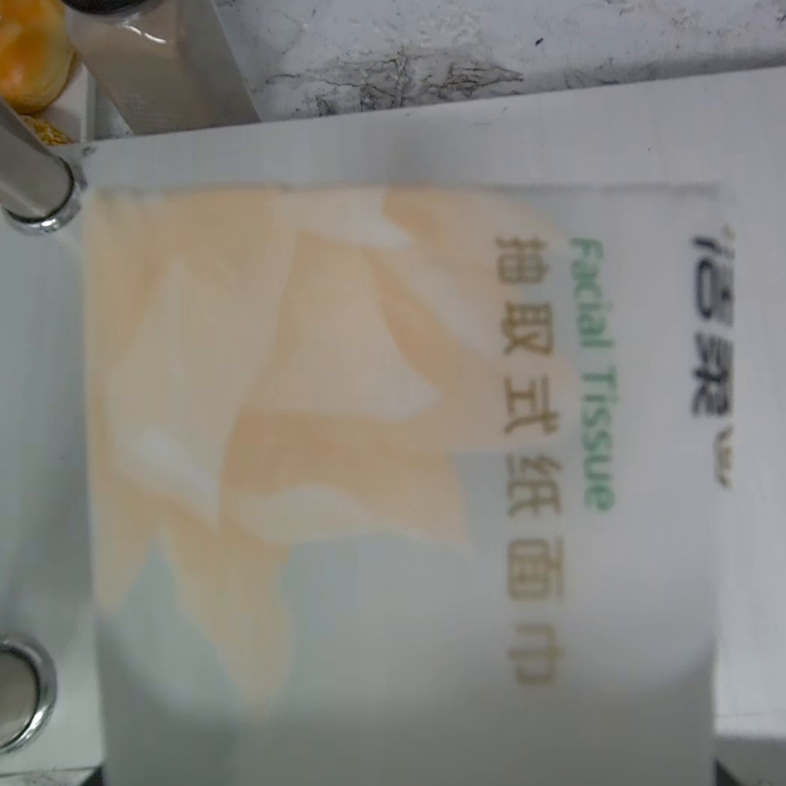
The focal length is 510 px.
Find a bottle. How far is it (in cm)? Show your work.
Location: (146, 31)
Opposite edges: (86, 65), (217, 14)
Size in the image = sqrt((217 - 86)^2 + (65 - 14)^2) = 141 px
Actual size: about 5.2 cm
Distance from the camera = focal length * actual size / size in the image = 510 * 5.2 / 141 = 18.8 cm
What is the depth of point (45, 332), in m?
0.173
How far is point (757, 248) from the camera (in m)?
0.159
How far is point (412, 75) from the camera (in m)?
0.270
